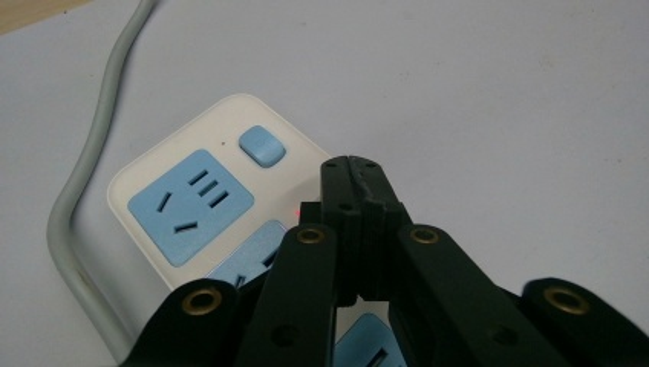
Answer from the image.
<question>If you rotated this photo by 180 degrees, would the power strip be the lower of the two, compared with the blue switch?</question>
<answer>no</answer>
<question>Turning the image 90 degrees clockwise, in which half would the power strip land, top or bottom?</question>
<answer>top</answer>
<question>If a pan meant to centre the power strip went the right way but far too far, which edge of the view would the power strip drift toward, left or right?</question>
<answer>right</answer>
